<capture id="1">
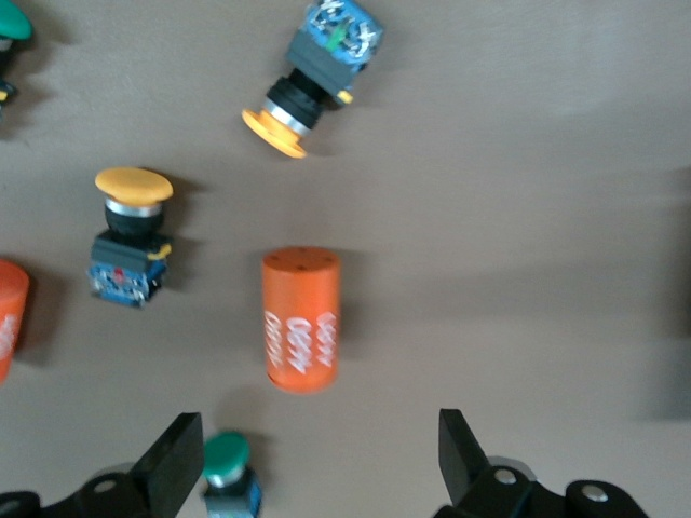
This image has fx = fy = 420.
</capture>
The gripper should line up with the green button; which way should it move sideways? left
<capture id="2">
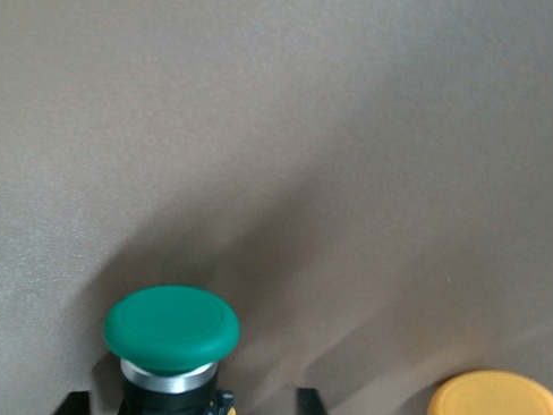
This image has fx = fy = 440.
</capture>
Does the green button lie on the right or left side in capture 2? left
